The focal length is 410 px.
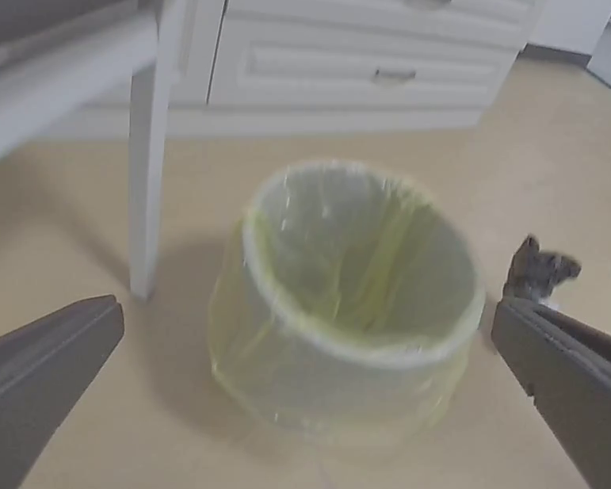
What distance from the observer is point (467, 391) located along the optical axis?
0.577 meters

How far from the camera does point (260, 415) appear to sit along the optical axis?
356 millimetres

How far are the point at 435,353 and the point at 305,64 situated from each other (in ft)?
1.900

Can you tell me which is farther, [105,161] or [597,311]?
[597,311]

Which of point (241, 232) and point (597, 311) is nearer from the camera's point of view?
point (241, 232)

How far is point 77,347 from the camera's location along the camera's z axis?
0.082 m

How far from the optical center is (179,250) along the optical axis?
0.602 meters

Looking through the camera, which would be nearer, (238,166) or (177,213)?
(177,213)

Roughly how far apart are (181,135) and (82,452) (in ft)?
1.807

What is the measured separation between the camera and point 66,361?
0.078 meters

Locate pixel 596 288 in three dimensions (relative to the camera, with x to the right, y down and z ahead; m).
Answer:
(0.602, 0.129, 0.783)

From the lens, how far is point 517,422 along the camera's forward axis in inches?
21.95

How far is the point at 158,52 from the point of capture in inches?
10.90

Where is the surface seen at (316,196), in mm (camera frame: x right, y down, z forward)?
(12, -50, 436)

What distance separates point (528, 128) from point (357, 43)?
833 millimetres

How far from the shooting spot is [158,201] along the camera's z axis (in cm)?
41.8

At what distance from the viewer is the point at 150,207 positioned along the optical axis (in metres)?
0.408

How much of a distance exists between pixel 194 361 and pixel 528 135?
3.883 ft

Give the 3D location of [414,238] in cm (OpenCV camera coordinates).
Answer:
(11.9, -0.3, 45.2)

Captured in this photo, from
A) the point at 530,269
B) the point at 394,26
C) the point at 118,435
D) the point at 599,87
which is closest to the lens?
the point at 118,435

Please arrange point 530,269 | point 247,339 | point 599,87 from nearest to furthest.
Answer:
point 247,339
point 530,269
point 599,87

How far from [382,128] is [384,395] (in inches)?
29.58

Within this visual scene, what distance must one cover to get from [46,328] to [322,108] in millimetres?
808
